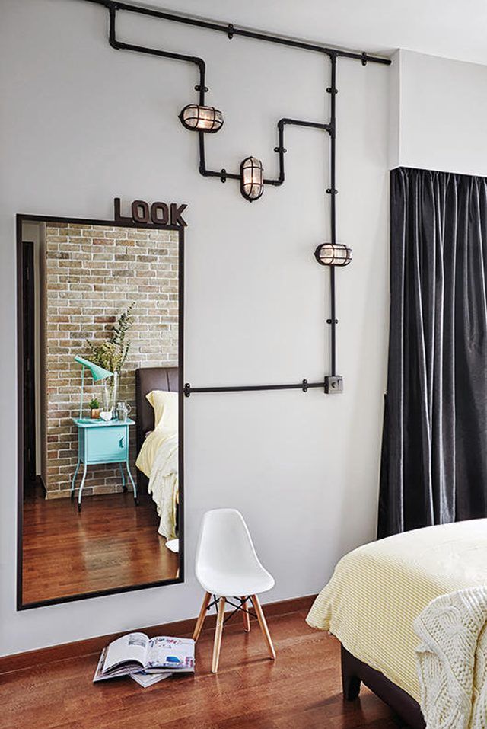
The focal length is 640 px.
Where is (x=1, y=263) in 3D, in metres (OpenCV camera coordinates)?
(-0.98, -0.40, 2.56)

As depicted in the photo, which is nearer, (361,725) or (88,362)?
(361,725)

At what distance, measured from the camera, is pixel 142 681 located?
8.23 feet

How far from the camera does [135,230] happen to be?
276cm

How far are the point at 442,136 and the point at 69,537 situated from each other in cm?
268

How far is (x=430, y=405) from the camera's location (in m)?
3.28

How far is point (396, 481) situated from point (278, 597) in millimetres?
826

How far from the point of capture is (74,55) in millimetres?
2664

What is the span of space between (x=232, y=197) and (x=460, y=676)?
2176mm

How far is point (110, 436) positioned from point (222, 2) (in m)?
1.93

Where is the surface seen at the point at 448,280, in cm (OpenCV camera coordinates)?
(108, -44, 336)

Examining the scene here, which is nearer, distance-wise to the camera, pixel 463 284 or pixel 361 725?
pixel 361 725

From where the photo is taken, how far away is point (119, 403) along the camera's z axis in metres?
2.75

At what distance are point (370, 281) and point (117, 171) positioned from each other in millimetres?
1384

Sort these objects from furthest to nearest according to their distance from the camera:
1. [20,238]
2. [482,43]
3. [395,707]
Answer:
[482,43]
[20,238]
[395,707]

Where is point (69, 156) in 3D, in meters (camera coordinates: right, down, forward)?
(-0.73, -0.87, 2.67)

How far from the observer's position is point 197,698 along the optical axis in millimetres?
2424

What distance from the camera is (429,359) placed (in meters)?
3.29

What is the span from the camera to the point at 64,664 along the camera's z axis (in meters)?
2.65

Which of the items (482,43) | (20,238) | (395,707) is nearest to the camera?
(395,707)

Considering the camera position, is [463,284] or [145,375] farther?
[463,284]

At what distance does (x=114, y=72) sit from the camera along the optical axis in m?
2.73

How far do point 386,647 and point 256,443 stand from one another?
1.24m
